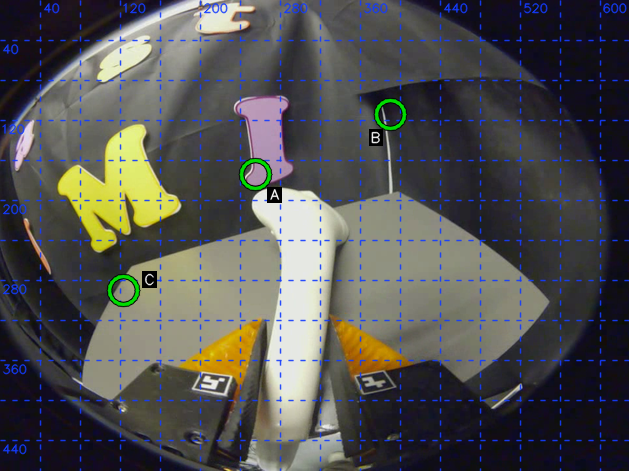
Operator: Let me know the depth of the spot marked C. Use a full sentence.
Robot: From the lens, the spot marked C is about 224 millimeters away.
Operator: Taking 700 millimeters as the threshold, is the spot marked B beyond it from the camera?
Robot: No
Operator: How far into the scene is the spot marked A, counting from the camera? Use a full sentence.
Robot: The spot marked A sits 548 millimeters from the camera.
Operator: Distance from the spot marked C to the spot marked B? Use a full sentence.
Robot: The 3D distance between the spot marked B and the spot marked C comes to 711 millimeters.
